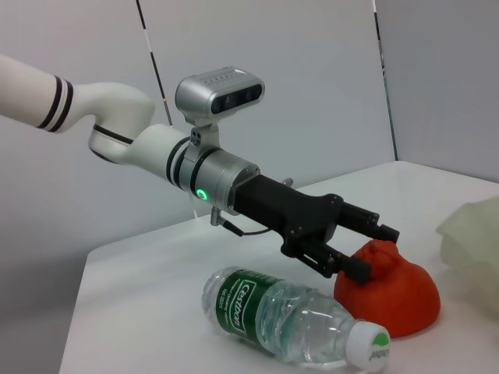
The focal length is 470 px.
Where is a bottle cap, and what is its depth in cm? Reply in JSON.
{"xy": [368, 340], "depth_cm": 32.8}
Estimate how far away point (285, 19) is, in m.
0.823
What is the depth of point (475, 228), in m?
0.456
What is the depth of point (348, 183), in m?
0.854
